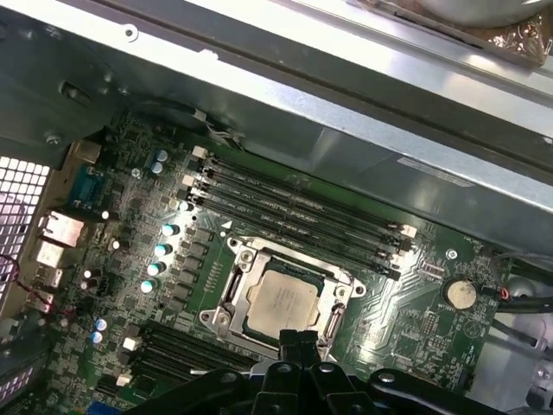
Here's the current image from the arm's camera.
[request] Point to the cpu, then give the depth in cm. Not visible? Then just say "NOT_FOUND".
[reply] column 280, row 302, 23.3 cm
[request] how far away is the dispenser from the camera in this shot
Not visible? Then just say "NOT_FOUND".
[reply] NOT_FOUND
